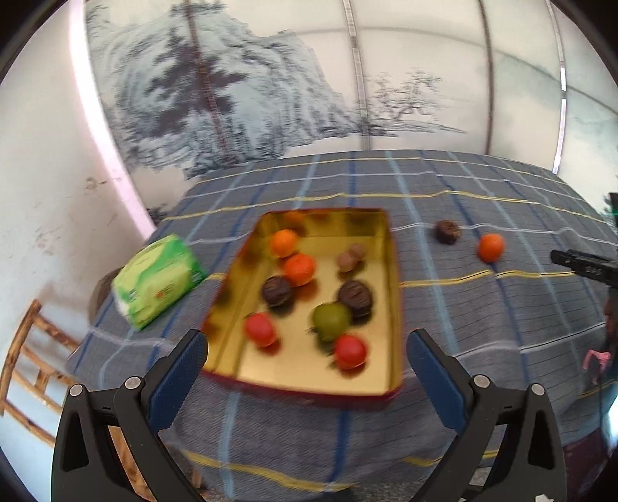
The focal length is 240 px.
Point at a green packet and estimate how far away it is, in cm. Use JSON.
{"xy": [164, 270], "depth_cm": 27.9}
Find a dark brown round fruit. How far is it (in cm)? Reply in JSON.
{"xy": [447, 231], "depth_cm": 29.2}
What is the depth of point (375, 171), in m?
0.518
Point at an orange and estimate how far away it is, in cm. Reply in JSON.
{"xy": [490, 250], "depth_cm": 24.3}
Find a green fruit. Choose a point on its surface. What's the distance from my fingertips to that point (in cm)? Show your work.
Where the fingertips would meet: pixel (307, 324), depth ≈ 13.1 cm
Green fruit: pixel (331, 319), depth ≈ 21.2 cm
Forward = object depth − fingertip depth = 21.2 − 13.1 = 8.1 cm
Right of the fingertips ≈ 2.2 cm
Down from the fingertips ≈ 1.7 cm
Distance = √(forward² + right² + down²) = √(8.1² + 2.2² + 1.7²) = 8.6 cm
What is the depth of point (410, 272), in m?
0.277
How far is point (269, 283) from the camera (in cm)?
26.7
